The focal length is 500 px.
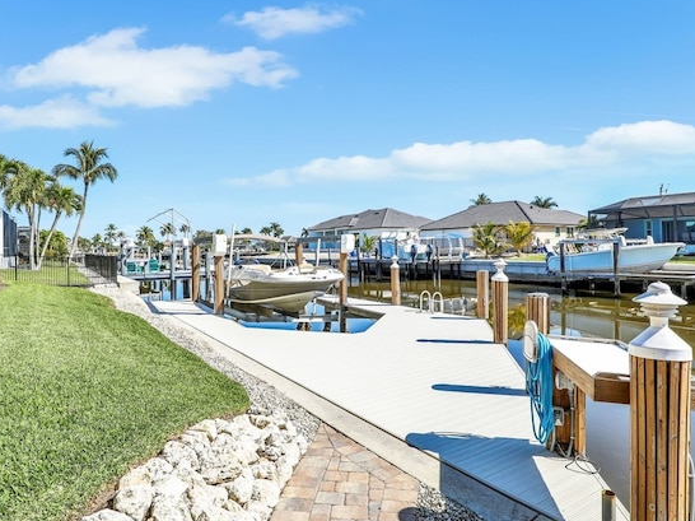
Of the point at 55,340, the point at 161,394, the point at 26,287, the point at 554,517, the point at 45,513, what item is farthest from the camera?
the point at 26,287

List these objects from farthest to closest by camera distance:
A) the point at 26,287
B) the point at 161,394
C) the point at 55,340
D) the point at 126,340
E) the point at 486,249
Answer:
the point at 486,249
the point at 26,287
the point at 126,340
the point at 55,340
the point at 161,394

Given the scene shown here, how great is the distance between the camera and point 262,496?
11.2ft

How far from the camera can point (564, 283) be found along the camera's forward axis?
26381 millimetres

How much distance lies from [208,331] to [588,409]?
7.84 meters

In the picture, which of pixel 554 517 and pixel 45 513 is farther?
pixel 554 517

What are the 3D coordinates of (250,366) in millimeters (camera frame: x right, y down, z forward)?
(-1484, 1611, 7490)

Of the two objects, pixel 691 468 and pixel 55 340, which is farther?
pixel 55 340

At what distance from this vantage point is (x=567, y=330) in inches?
653

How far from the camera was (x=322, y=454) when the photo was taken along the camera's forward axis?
430 cm

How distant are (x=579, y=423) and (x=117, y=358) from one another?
5.46 m

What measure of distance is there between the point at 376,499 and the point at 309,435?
4.53 feet

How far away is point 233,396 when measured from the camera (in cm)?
535

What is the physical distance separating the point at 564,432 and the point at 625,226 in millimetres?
41858

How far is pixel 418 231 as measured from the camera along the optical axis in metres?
55.2

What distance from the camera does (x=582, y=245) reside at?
2929 centimetres

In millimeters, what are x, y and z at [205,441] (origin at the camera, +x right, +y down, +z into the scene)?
(-1164, 1482, 4009)

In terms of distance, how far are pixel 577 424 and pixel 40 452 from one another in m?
4.27

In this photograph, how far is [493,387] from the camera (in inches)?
258

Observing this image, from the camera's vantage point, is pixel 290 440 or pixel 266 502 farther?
pixel 290 440

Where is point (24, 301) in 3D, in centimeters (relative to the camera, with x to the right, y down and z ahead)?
(-670, 85, 1024)

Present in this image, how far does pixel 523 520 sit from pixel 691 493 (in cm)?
102

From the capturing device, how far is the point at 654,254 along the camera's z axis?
1007 inches
